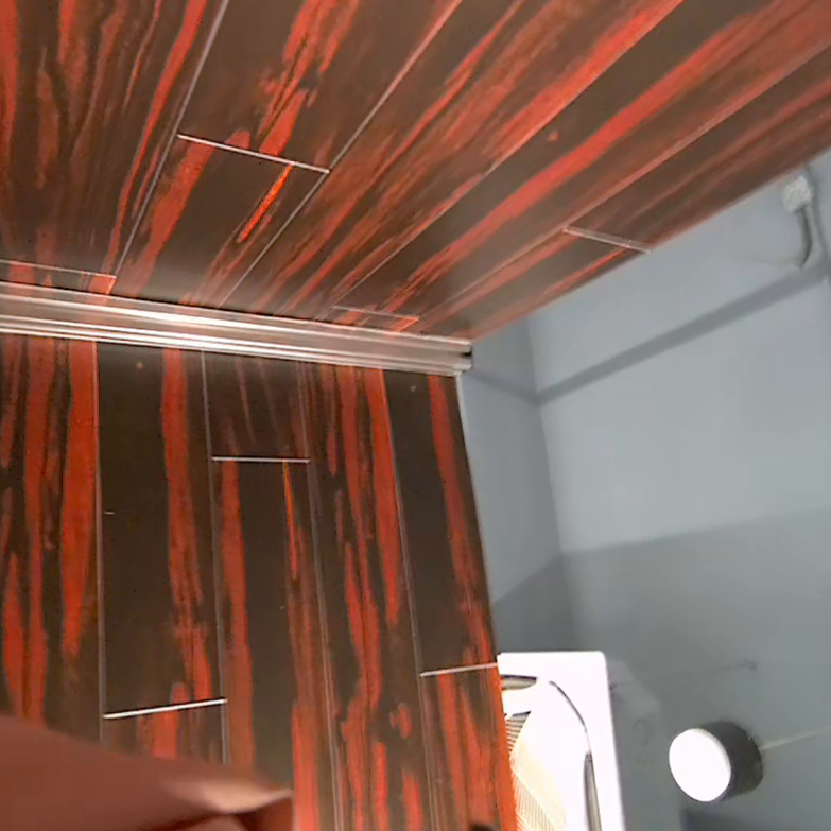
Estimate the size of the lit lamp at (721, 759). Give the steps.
Real size ≈ 21.8 cm
Edges: (673, 776), (759, 747)
Size in the image = sqrt((759 - 673)^2 + (776 - 747)^2) = 91 px
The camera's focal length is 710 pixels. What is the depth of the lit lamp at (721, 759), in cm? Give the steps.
Distance from the camera = focal length * real size / size in the image = 710 * 21.8 / 91 = 170.1 cm
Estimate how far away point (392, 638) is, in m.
0.792
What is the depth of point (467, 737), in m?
0.807
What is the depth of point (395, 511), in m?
0.830
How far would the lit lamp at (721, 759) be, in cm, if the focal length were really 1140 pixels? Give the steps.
Distance from the camera = focal length * real size / size in the image = 1140 * 21.8 / 91 = 273.1 cm
